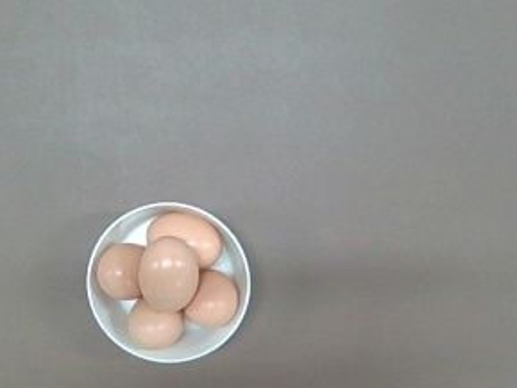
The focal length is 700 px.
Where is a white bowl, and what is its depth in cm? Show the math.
Position in the image: (199, 340)
Edges: (86, 282), (249, 282)
Span in the image = 249 - 86 = 163 px
Actual span ~ 12.1 cm
Depth = focal length * actual span / span in the image = 700 * 12.1 / 163 = 52.0 cm
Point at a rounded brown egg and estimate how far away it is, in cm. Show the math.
Position in the image: (118, 263)
Edges: (117, 297), (121, 244)
Span in the image = sqrt((121 - 117)**2 + (297 - 244)**2) = 53 px
Actual span ~ 4.0 cm
Depth = focal length * actual span / span in the image = 700 * 4.0 / 53 = 52.8 cm
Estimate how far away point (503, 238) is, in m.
0.553
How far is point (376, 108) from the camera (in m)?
0.532
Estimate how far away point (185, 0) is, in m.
0.515
